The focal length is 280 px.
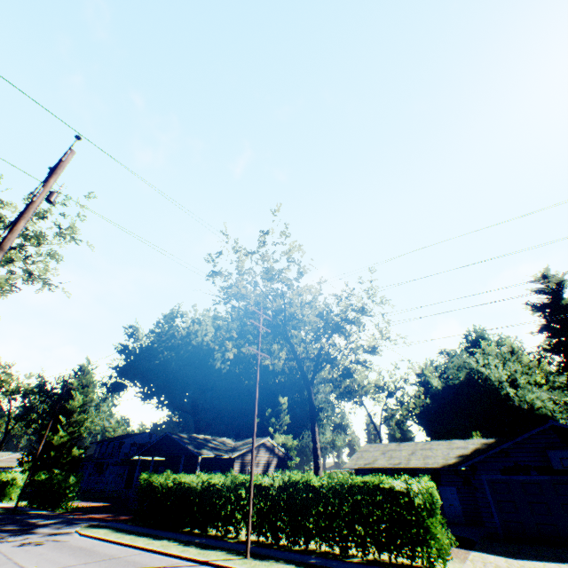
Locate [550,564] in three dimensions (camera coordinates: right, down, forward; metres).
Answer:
(10.94, 11.52, 11.65)

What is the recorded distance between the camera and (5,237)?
735 centimetres

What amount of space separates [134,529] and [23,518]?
11.6 metres

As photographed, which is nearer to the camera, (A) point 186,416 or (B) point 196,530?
(B) point 196,530

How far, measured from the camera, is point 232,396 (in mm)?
53906

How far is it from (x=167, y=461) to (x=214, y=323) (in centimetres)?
3845

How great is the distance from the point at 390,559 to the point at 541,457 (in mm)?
11905

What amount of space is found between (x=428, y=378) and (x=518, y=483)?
40086 millimetres

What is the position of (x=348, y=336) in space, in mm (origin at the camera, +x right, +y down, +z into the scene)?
(8270, 6787, 36500)

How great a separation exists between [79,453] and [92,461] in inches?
592

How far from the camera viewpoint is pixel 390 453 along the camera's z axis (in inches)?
1069

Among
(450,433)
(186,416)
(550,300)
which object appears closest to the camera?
(550,300)

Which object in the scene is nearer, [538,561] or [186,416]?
[538,561]

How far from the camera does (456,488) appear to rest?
21.9 meters

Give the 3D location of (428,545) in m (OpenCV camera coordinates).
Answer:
(5.36, 9.72, 10.56)

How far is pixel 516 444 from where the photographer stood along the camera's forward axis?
1756 centimetres

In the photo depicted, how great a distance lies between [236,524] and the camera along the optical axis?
15.5m

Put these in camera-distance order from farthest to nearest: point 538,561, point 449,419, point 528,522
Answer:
1. point 449,419
2. point 528,522
3. point 538,561

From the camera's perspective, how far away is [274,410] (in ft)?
178

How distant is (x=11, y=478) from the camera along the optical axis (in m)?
33.1

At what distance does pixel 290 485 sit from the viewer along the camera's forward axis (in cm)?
1496

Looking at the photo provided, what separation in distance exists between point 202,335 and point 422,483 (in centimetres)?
5591
